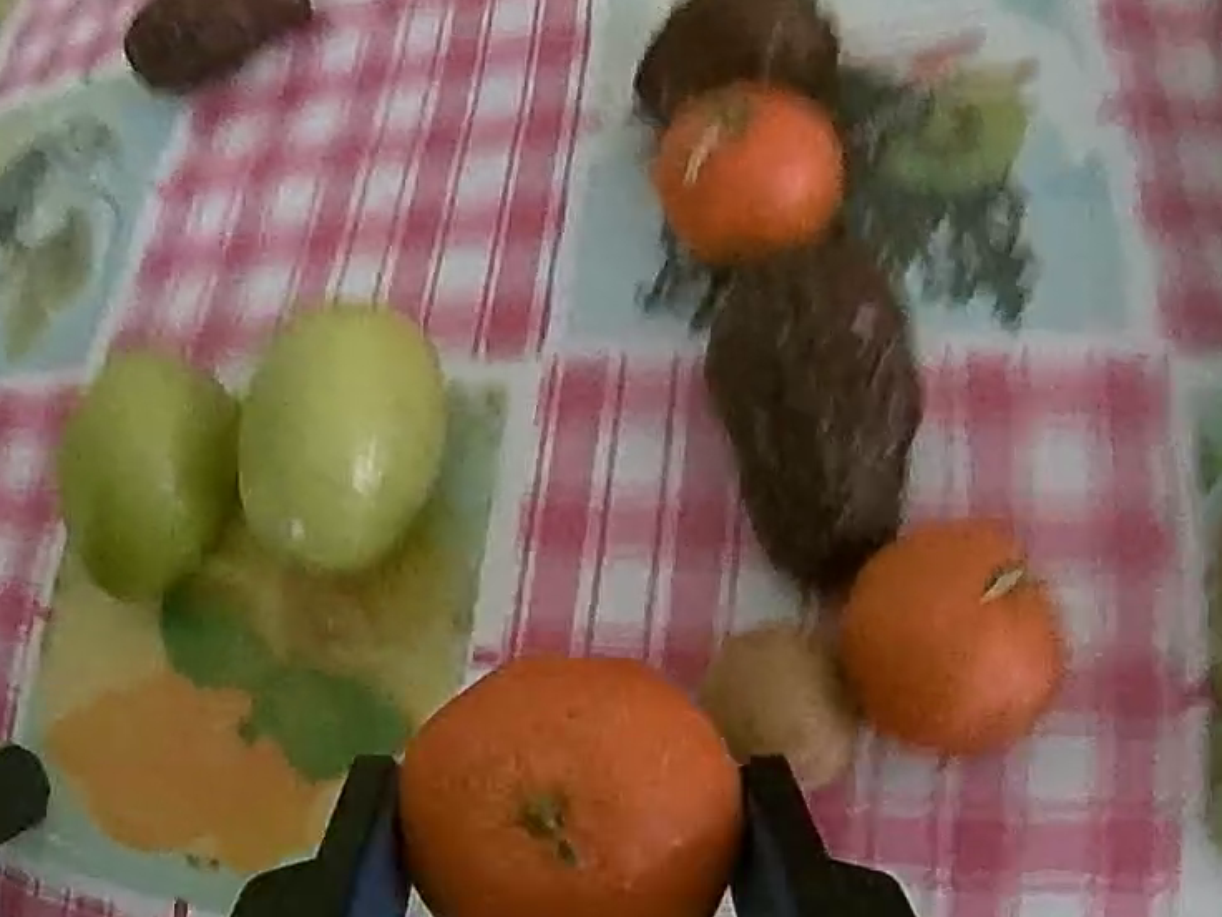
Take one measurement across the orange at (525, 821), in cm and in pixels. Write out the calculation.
Actual size ≈ 3.6 cm
Edges: (400, 821), (741, 821)
Size in pixels = 741 - 400 = 341 px
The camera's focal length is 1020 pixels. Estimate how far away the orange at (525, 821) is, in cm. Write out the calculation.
Distance from the camera = focal length * actual size / size in pixels = 1020 * 3.6 / 341 = 10.8 cm
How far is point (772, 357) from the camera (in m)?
0.16
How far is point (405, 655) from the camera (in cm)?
19.3
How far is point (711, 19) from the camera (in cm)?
18.8
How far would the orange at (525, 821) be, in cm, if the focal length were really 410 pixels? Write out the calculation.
Distance from the camera = focal length * actual size / size in pixels = 410 * 3.6 / 341 = 4.3 cm
